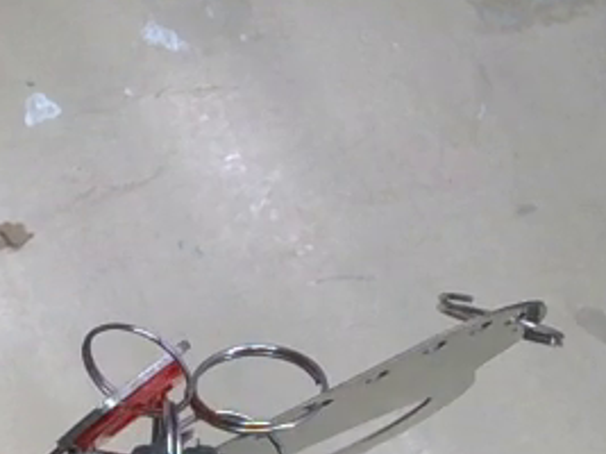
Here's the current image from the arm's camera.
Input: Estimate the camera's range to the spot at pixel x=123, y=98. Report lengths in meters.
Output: 0.458 m
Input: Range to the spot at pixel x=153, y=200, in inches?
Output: 17.5 in
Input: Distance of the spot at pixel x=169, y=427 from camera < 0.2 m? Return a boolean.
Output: true
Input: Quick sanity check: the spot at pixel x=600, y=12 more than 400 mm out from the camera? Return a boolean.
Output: true
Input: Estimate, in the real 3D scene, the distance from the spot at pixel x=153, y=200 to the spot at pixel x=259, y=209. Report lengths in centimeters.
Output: 4.9 cm
